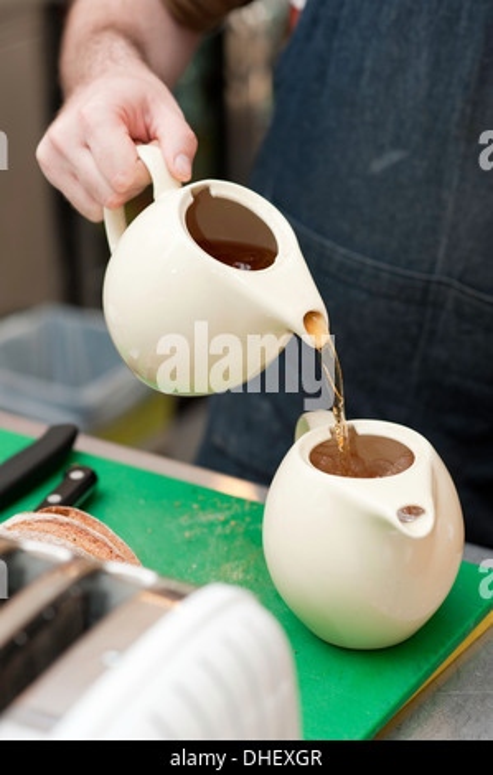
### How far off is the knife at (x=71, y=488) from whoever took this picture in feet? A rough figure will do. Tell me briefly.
Roughly 4ft from the viewpoint.

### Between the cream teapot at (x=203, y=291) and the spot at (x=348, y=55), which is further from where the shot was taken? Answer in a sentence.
I'd go with the spot at (x=348, y=55).

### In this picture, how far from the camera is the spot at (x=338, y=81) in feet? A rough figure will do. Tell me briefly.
Approximately 5ft.

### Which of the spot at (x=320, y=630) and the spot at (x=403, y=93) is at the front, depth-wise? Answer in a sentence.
The spot at (x=320, y=630) is the nearer one.

